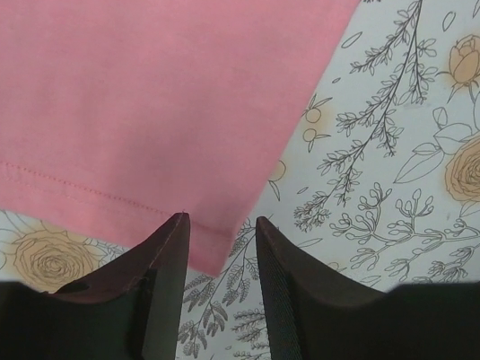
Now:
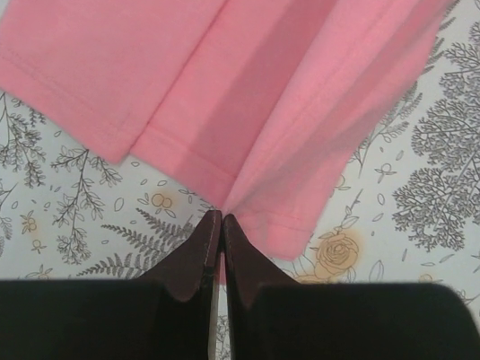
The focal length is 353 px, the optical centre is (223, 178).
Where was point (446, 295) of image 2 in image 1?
on the gripper
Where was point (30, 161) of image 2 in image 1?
out of view
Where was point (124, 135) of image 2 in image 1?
out of view
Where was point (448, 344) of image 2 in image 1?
on the gripper
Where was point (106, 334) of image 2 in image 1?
on the gripper
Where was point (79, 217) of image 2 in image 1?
out of view
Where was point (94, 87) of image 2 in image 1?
out of view
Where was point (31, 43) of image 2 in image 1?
out of view
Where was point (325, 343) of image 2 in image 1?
on the gripper
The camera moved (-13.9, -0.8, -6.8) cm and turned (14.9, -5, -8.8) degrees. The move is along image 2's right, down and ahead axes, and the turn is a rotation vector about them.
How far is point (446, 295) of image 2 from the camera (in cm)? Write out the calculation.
In image 1: it moves with the camera, so can't triangulate
Estimated depth ≈ 3.3 cm
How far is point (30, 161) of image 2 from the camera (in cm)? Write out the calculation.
In image 1: out of view, so can't triangulate
Estimated depth ≈ 23.3 cm
